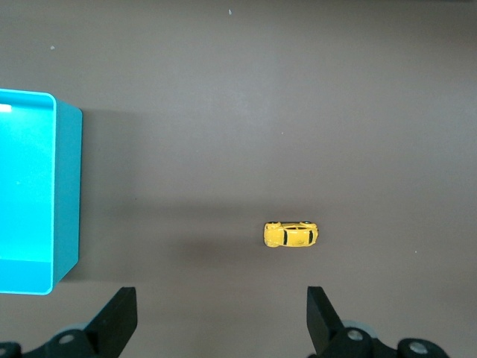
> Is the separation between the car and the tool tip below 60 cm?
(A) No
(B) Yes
(B) Yes
